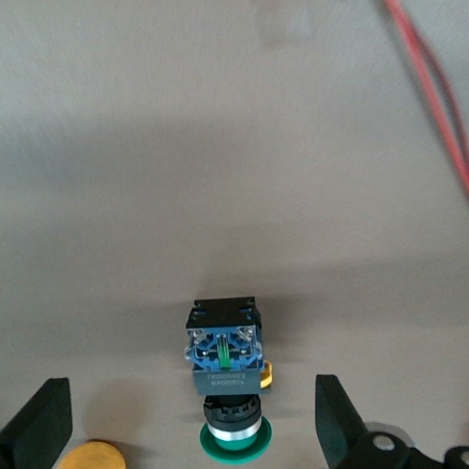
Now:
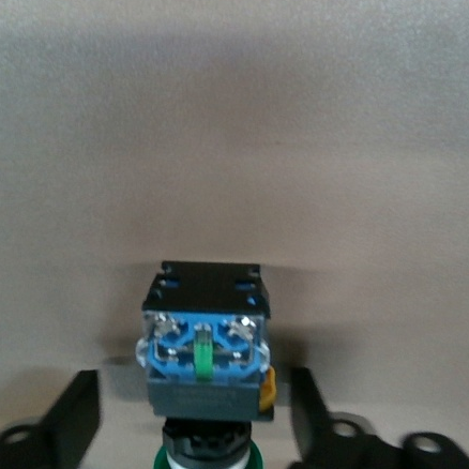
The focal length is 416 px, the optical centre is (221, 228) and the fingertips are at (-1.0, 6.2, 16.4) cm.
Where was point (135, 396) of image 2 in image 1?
[187, 394]
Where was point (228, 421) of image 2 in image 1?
[243, 395]
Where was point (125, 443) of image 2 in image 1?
[181, 432]
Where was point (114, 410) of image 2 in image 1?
[172, 406]
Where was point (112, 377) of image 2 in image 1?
[170, 381]
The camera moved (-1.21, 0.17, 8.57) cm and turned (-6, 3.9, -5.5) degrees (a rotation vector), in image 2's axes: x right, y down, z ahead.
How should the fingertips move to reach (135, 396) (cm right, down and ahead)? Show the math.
In image 1: (187, 394)
Lens distortion: small
Without the rotation = (187, 394) rotated by (6, -3.9, 5.5) degrees = (147, 341)
Parallax in y = 341 - 396 = -55 px
Pixels from centre = 341 - 228 = 113 px
Depth = (focal length * move down - pixels from centre * move ahead) / parallax = (416 * 0.17 - 113 * 8.57) / (-55) = (70.72 - 968.41) / (-55) = -897.69 / (-55) = 16.3 cm
Right of the camera = (x - centre x) * depth / focal length = (135 - 221) * 16.3 / 416 = -3.4 cm
Down from the camera = (y - centre y) * depth / focal length = (396 - 228) * 16.3 / 416 = 6.6 cm
From the fingertips = (right, down, depth) - fingertips = (-3.4, 6.6, 16.3) - (-1.0, 6.2, 16.4) = (-2.4, 0.4, -0.1) cm
Between the fingers? maybe
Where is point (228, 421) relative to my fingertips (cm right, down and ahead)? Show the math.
In image 1: (243, 395)
Lens distortion: small
Without the rotation = (243, 395) rotated by (6, -3.9, 5.5) degrees = (201, 346)
Parallax in y = 346 - 421 = -75 px
Pixels from centre = 346 - 228 = 118 px
Depth = (focal length * move down - pixels from centre * move ahead) / parallax = (416 * 0.17 - 118 * 8.57) / (-75) = (70.72 - 1011.26) / (-75) = -940.54 / (-75) = 12.5 cm
Right of the camera = (x - centre x) * depth / focal length = (228 - 221) * 12.5 / 416 = 0.2 cm
Down from the camera = (y - centre y) * depth / focal length = (421 - 228) * 12.5 / 416 = 5.8 cm
From the fingertips = (right, down, depth) - fingertips = (0.2, 5.8, 12.5) - (-1.0, 6.2, 16.4) = (1.2, -0.4, -3.9) cm
Between the fingers? maybe
